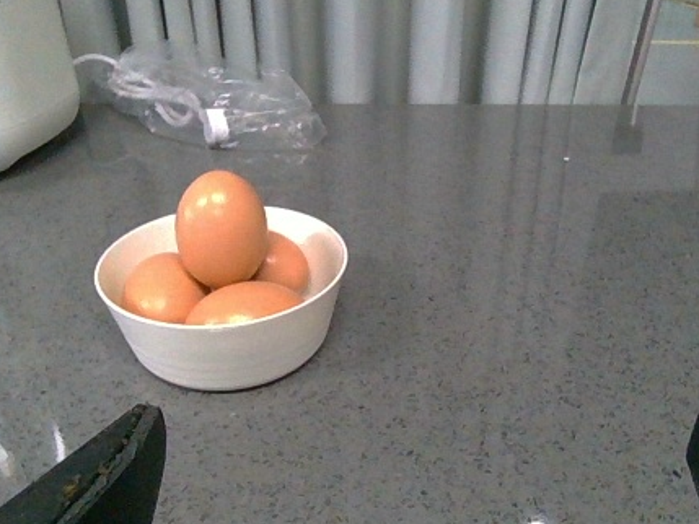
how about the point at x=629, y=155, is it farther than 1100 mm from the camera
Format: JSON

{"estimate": false}

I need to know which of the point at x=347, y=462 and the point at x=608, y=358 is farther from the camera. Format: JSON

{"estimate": "point at x=608, y=358"}

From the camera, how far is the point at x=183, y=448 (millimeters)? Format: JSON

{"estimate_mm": 264}

